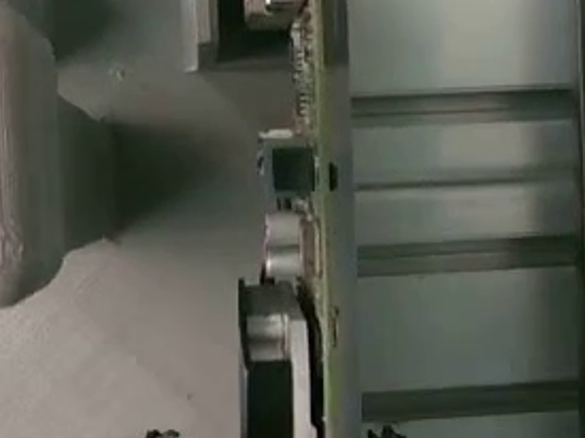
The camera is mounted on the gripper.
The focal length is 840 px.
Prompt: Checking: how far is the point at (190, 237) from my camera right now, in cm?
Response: 21.6cm

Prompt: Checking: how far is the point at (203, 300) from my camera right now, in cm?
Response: 21.7cm

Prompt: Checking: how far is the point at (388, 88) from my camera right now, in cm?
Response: 22.5cm

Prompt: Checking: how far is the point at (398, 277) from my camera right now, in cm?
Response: 22.7cm

